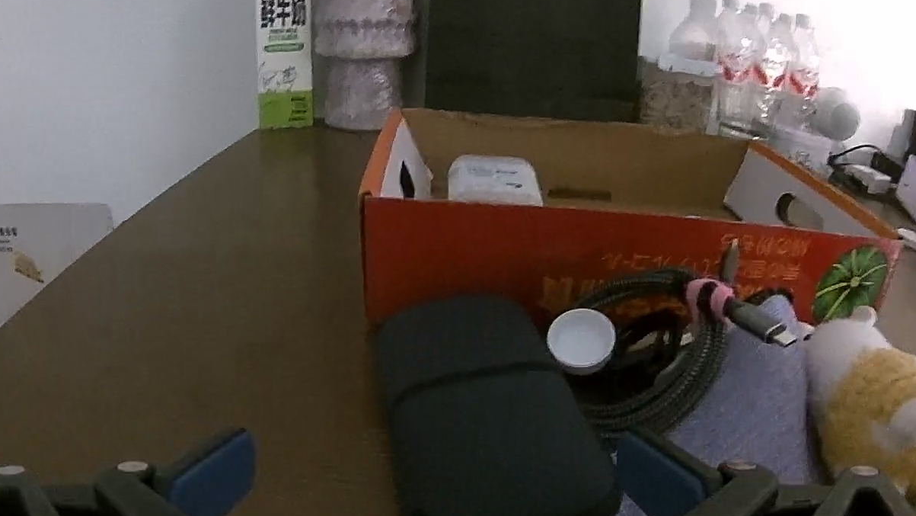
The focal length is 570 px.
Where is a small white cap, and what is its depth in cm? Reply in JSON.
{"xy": [583, 333], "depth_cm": 24.8}
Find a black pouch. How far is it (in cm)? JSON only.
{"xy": [502, 474], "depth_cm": 17.6}
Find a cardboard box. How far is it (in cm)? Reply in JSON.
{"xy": [557, 254], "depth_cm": 27.2}
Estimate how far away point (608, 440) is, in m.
0.206
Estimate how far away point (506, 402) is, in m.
0.204
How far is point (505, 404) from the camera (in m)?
0.203
